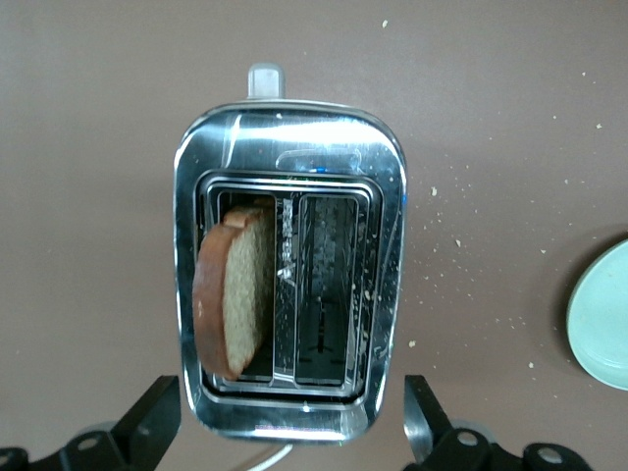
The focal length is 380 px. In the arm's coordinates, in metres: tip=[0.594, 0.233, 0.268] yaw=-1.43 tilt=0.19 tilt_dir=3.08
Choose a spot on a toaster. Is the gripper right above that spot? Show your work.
Toaster: at (328, 161)
Where the gripper would land: (307, 290)
Offset right in the picture ≈ 0.015 m
Offset up in the picture ≈ 0.087 m
Picture right, in the arm's axes = (cos(yaw), sin(yaw)) = (cos(-1.43), sin(-1.43)) = (0.140, -0.990)
Picture up, in the arm's axes = (-sin(yaw), cos(yaw)) = (0.990, 0.140)
Move = offset right × picture right + offset up × picture up = 0.015 × (0.140, -0.990) + 0.087 × (0.990, 0.140) = (0.088, -0.003) m
Target = tip + move = (0.594, 0.233) + (0.088, -0.003) = (0.682, 0.230) m
Distance to move = √(0.088² + (-0.003)²) = 0.088 m
Lined up (within 0.02 m)? 0.088 ≥ 0.02, so no
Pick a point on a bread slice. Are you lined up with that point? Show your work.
Bread slice: at (234, 275)
Where the gripper would land: (307, 290)
Offset right in the picture ≈ -0.041 m
Offset up in the picture ≈ 0.023 m
Picture right, in the arm's axes = (cos(yaw), sin(yaw)) = (cos(-1.43), sin(-1.43)) = (0.140, -0.990)
Picture up, in the arm's axes = (-sin(yaw), cos(yaw)) = (0.990, 0.140)
Move = offset right × picture right + offset up × picture up = -0.041 × (0.140, -0.990) + 0.023 × (0.990, 0.140) = (0.017, 0.044) m
Target = tip + move = (0.594, 0.233) + (0.017, 0.044) = (0.611, 0.277) m
Distance to move = √(0.017² + 0.044²) = 0.047 m
Lined up (within 0.02 m)? 0.047 ≥ 0.02, so no
